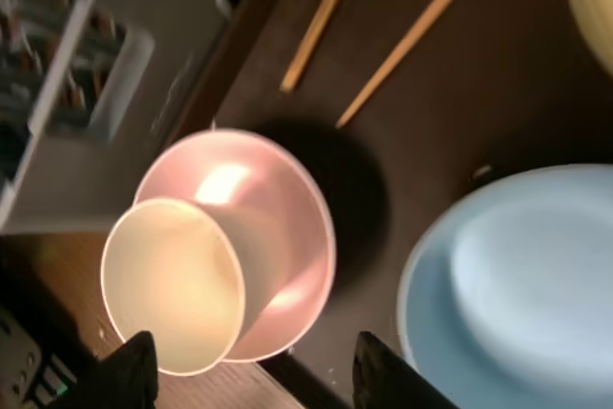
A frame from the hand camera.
1. Which direction, left or right, would a camera pan that heads away from the white cup?
Right.
2. To slide the white cup toward the centre of the photo, which side of it should you push on, right or left?
Left.
